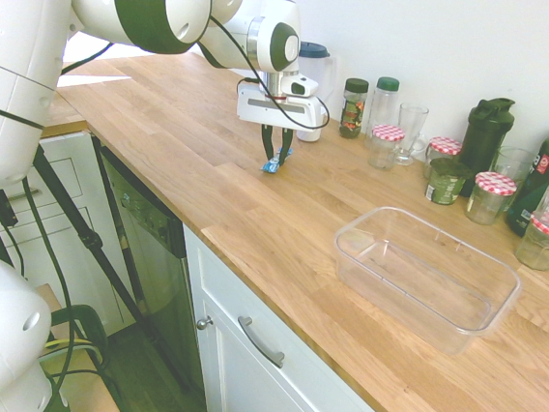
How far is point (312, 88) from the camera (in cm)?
80.3
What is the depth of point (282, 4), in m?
0.720
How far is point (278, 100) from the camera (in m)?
0.828
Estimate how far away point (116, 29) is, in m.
0.343
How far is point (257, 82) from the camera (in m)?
0.850
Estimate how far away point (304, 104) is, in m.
0.822
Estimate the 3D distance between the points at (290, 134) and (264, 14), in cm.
25.5
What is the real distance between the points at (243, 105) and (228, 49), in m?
0.182
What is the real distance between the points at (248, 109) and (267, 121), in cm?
5.1
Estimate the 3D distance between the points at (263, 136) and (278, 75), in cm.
15.8
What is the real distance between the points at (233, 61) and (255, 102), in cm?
14.9
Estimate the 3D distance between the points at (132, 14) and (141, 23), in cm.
0.9
